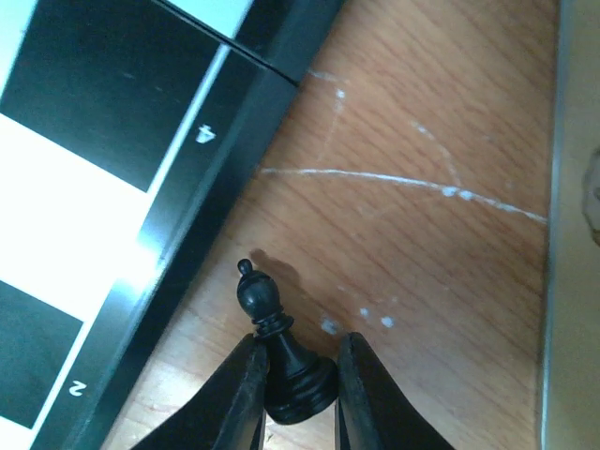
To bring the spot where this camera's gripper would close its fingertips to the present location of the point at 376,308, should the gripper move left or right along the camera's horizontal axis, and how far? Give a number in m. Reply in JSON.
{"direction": "right", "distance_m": 0.018}

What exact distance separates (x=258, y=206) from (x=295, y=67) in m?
0.034

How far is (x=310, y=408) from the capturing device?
0.186 feet

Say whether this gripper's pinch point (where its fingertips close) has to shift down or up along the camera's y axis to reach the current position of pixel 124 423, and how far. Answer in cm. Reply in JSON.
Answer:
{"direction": "down", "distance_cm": 2.4}

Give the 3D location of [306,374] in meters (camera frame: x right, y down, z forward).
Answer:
(0.001, 0.028, 0.067)

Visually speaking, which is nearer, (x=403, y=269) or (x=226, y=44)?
(x=226, y=44)

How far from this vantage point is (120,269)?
0.246ft

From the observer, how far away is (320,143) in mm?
85

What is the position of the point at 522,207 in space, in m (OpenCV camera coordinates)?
(0.054, -0.004, 0.088)

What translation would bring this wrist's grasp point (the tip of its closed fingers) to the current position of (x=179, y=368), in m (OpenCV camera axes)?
(-0.034, 0.007, 0.003)

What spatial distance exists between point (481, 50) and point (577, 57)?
19 mm

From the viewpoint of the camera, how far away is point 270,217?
89 mm

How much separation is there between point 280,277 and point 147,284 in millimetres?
32

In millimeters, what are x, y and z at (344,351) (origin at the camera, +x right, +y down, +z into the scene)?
(10, 29, 83)

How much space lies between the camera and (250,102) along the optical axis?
0.223 ft

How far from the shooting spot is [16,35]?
65 millimetres

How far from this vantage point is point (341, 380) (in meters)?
0.076

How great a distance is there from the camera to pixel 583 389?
8.3cm

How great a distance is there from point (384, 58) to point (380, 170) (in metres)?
0.025

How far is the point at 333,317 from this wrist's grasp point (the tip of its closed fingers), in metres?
0.011

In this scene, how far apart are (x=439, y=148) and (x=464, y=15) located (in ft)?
0.094

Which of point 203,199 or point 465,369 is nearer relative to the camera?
point 203,199

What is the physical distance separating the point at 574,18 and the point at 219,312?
0.103m

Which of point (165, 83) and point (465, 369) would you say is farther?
point (465, 369)

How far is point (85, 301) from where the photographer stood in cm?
7.7
